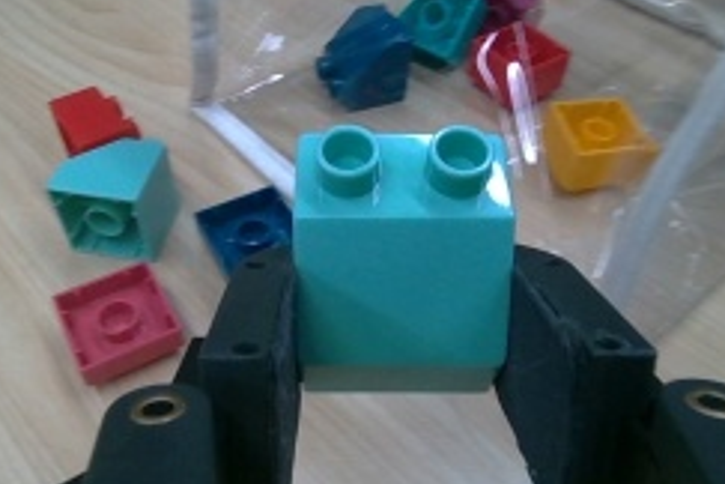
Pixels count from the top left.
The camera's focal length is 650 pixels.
If the teal two-stud brick near <404, 222> and the red block near <120, 321> swapped places, which one would move leftward in the picture, the red block near <120, 321> or the teal two-stud brick near <404, 222>? Answer: the teal two-stud brick
If the image were spun half a turn in its own plane, would the teal two-stud brick near <404, 222> lie to the right or left of the red block near <120, 321>? Answer: left
If a radar at the camera scanned the scene, which of the teal two-stud brick near <404, 222> or the red block near <120, 321> would give the longer echo delay? Answer: the red block
